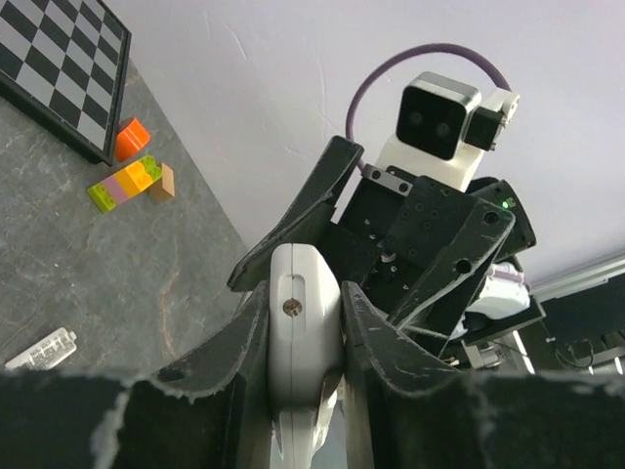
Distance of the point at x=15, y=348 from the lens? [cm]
32.7 centimeters
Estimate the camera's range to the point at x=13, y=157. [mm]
399 millimeters
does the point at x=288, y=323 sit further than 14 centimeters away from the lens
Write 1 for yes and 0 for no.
0
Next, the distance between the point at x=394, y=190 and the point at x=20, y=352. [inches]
12.3 inches
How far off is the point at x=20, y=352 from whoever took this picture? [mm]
329 millimeters
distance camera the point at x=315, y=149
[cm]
76.6 centimeters
